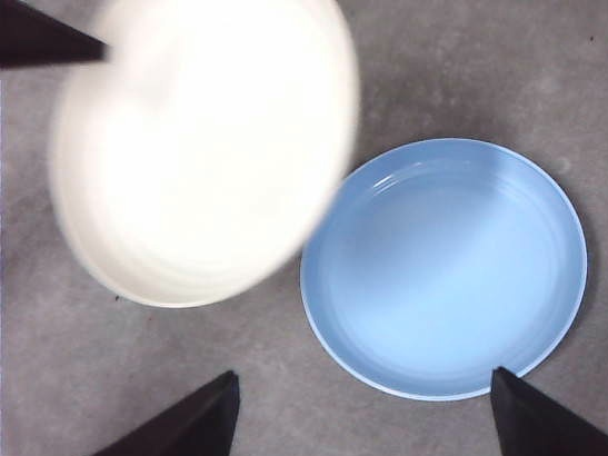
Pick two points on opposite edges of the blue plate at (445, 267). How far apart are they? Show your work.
True span ≈ 19.7 cm
Edges: (376, 387), (518, 155)
Span in pixels = √((518 − 376)² + (387 − 155)²) = 272 px
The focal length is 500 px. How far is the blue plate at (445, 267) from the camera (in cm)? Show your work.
Distance = focal length × true span / span in pixels = 500 × 19.7 / 272 = 36.2 cm
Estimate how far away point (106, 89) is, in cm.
29.2
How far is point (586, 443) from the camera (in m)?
0.085
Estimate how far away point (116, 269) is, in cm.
28.4
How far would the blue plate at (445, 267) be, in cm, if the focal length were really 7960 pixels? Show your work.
Distance = focal length × true span / span in pixels = 7960 × 19.7 / 272 = 576.5 cm
